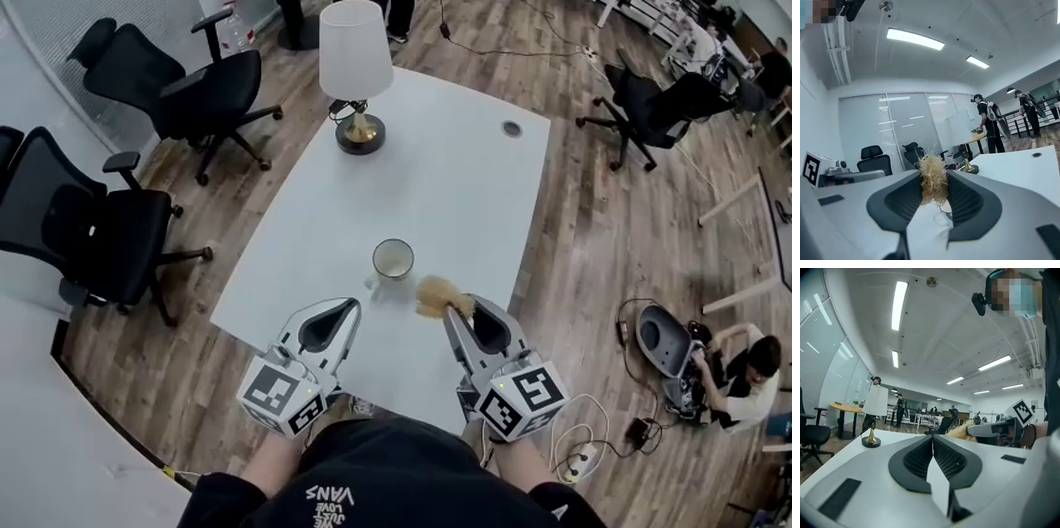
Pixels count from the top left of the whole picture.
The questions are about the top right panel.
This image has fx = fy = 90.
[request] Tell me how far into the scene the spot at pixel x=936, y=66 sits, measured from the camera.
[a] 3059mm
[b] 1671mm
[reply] a
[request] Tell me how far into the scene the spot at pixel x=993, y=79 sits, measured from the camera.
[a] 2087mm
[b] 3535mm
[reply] b
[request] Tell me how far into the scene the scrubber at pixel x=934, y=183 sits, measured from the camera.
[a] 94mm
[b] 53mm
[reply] a
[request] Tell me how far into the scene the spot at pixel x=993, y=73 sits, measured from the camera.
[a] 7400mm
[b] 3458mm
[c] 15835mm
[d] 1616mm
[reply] b
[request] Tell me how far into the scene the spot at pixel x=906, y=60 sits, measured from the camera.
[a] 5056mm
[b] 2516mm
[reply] b
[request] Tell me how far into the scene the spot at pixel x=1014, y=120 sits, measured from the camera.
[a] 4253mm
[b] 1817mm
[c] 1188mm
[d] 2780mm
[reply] d
